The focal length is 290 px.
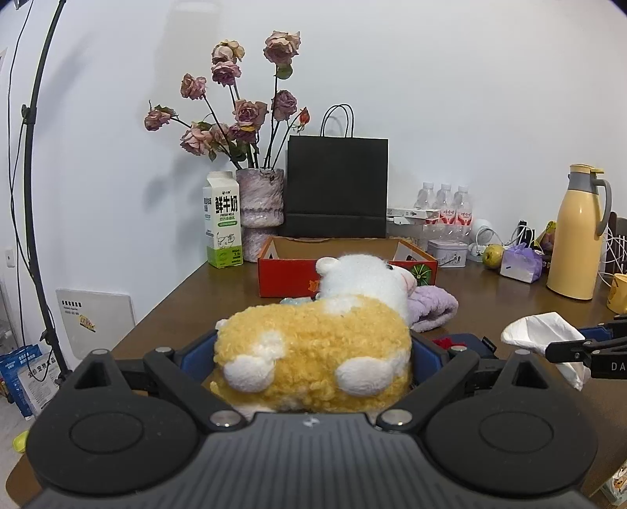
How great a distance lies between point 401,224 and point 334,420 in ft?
2.355

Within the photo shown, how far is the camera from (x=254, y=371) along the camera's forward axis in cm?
9.9

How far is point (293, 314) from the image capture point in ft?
0.382

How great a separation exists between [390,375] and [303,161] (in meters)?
0.660

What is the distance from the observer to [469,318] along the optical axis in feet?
1.405

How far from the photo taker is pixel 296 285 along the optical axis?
0.502m

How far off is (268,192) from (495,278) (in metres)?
0.613

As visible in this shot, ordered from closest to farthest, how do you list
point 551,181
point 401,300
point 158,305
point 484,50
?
point 401,300 < point 158,305 < point 484,50 < point 551,181

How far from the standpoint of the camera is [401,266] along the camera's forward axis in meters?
0.502

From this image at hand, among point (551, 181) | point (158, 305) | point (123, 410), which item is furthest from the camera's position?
point (551, 181)

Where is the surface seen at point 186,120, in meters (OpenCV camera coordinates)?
(-0.374, -0.417, 0.745)

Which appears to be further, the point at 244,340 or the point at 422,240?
the point at 422,240

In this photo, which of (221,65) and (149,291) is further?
(149,291)

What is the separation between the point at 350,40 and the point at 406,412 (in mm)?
953

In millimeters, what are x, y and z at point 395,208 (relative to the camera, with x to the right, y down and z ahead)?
(224, -140, 757)

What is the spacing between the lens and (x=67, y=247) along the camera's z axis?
2.670 ft

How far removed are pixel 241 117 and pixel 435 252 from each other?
584 millimetres

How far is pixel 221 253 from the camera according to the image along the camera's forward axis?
2.232 feet

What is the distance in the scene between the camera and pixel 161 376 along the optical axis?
0.247ft

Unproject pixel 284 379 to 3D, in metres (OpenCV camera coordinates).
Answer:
(-0.010, 0.044, 0.100)

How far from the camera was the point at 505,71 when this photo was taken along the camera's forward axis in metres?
0.707

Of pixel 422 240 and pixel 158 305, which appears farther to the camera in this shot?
pixel 422 240

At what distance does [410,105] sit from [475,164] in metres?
0.282
